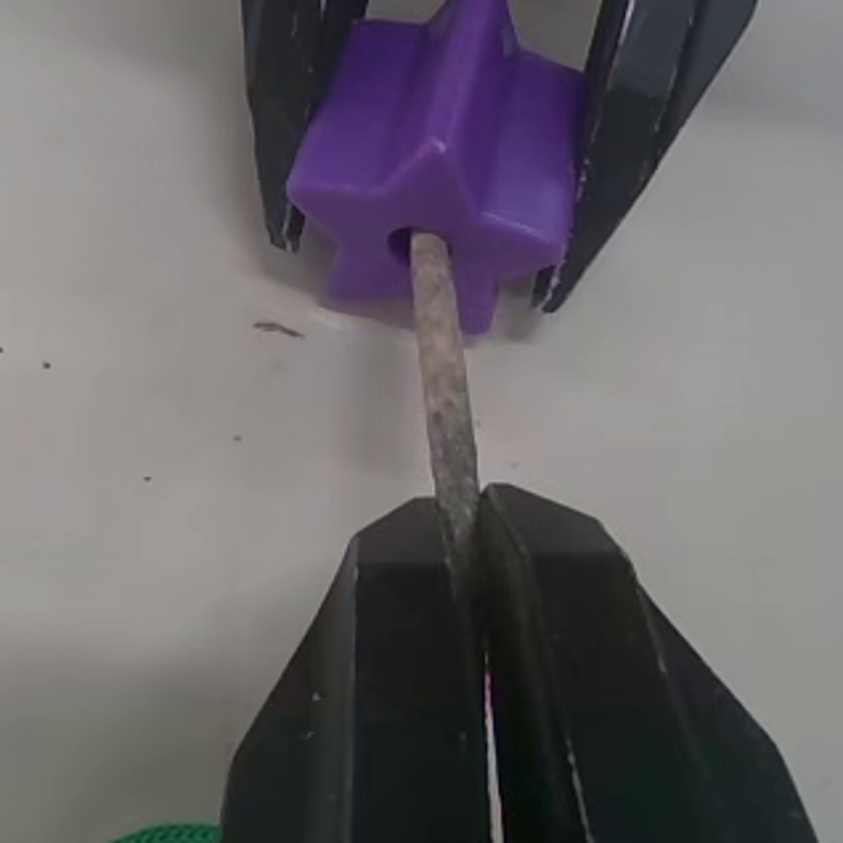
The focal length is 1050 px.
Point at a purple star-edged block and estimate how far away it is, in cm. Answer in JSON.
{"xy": [444, 128], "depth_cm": 10.9}
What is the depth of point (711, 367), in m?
0.14
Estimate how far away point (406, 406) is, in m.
0.13
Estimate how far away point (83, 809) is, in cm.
10.6
